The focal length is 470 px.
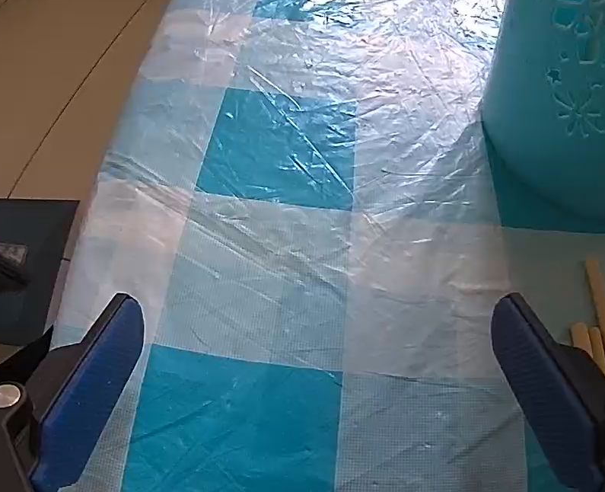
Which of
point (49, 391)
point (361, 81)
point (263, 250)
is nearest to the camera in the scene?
point (49, 391)

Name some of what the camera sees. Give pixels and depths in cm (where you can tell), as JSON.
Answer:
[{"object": "dustpan", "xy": [14, 263]}, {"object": "table", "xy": [319, 164], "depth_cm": 17.1}]

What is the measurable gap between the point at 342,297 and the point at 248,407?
0.145 feet

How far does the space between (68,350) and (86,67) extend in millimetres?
920

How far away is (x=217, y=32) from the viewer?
20.9cm

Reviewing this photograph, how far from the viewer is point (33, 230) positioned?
627mm

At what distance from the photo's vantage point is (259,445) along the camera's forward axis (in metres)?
0.12

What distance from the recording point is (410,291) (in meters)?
0.15

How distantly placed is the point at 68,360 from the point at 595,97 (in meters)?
0.16

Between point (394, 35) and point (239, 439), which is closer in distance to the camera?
point (239, 439)

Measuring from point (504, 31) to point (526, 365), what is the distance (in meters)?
0.13

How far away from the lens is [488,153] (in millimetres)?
180

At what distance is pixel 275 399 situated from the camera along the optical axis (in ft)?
0.41

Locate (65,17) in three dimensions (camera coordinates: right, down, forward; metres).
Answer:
(-0.582, -0.524, 0.923)

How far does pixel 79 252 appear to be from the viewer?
0.478 ft

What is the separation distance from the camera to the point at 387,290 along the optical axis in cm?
14.6

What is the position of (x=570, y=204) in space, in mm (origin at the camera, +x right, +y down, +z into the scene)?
(105, -13, 162)

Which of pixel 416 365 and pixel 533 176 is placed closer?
pixel 416 365
